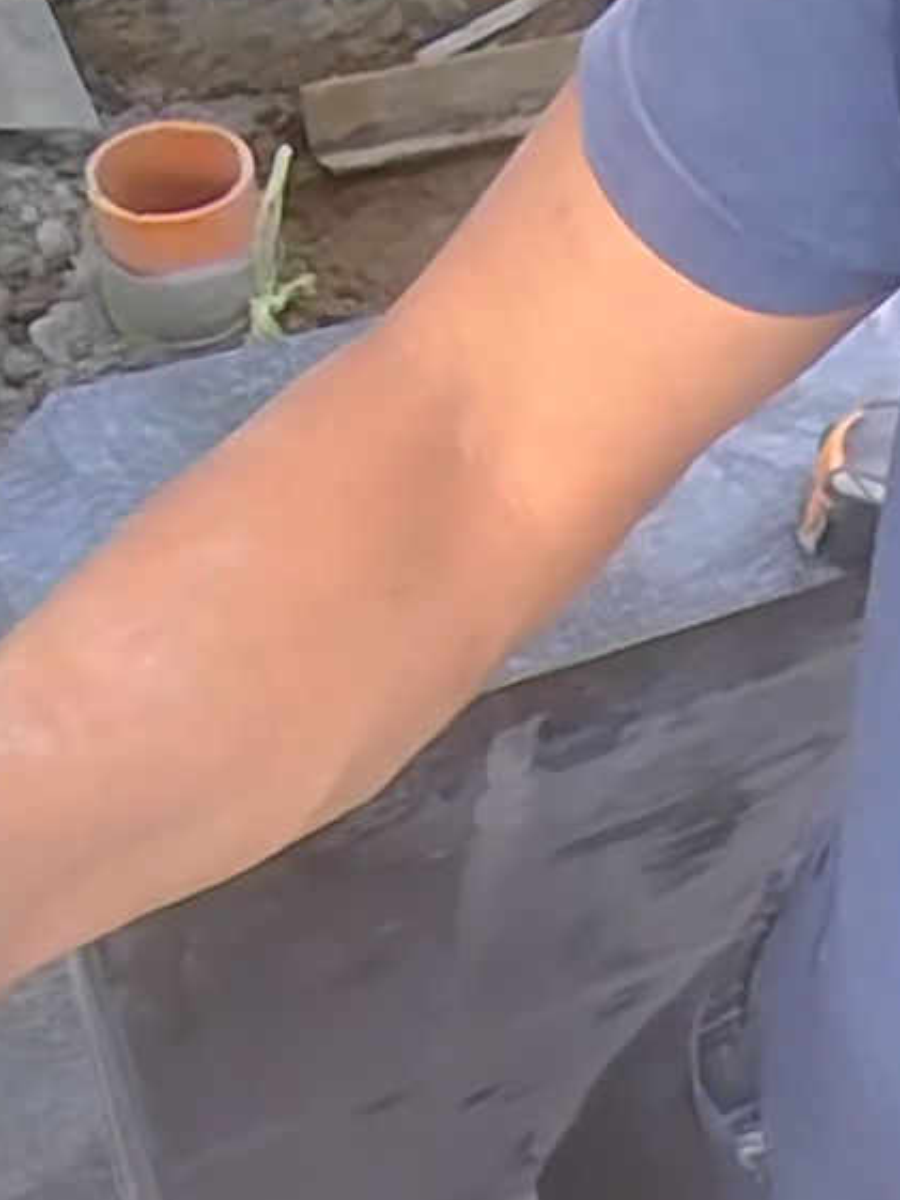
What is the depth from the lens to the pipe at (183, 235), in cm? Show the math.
Opposite edges: (171, 119), (171, 350)
True span across the view ≈ 12.0 cm
Apparent span = 350 - 119 = 231 px
Focal length ≈ 1380 px
Depth = focal length × true span / apparent span = 1380 × 12.0 / 231 = 71.7 cm
